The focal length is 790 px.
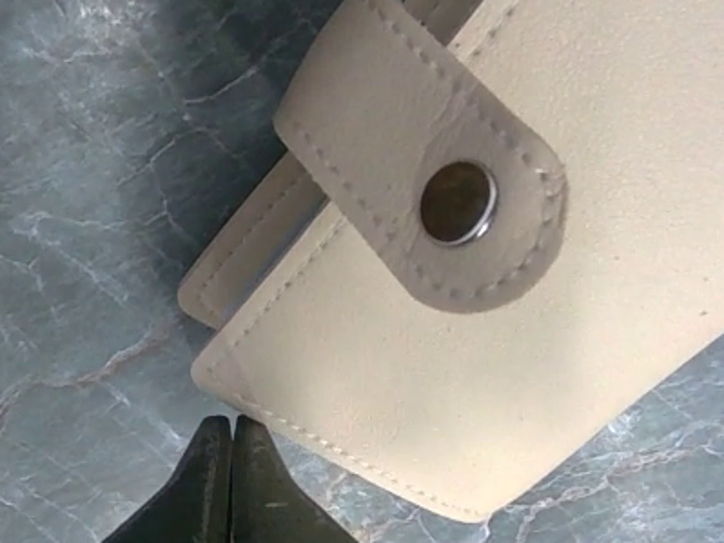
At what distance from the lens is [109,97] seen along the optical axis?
0.399 ft

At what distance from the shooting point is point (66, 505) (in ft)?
0.552

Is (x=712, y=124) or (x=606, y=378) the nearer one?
(x=712, y=124)

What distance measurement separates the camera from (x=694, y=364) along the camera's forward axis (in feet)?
0.532

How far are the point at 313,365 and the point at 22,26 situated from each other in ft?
0.226

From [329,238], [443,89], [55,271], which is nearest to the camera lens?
[443,89]

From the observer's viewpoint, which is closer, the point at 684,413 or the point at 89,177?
the point at 89,177

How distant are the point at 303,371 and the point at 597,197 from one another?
51 millimetres

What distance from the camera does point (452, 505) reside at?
147 millimetres

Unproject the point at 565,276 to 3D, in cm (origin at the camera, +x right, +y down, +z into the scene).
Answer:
(2.9, 0.1, 12.2)

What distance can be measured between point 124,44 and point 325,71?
36mm

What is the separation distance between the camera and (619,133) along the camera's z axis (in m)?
0.110

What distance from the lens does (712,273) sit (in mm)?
125

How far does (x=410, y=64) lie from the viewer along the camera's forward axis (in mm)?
95

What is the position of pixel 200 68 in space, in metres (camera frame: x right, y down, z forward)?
(-0.025, -0.031, 0.121)

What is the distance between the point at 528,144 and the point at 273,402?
65 mm

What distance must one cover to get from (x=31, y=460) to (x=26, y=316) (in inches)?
1.52

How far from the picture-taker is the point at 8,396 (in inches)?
5.93

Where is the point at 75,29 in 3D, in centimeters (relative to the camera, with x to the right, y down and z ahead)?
(-4.3, -3.6, 11.6)

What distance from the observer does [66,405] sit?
0.153 metres

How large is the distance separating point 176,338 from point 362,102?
69 mm

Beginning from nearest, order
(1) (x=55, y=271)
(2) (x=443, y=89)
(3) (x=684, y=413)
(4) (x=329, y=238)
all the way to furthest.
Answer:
(2) (x=443, y=89) → (4) (x=329, y=238) → (1) (x=55, y=271) → (3) (x=684, y=413)

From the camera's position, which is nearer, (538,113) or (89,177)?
(538,113)
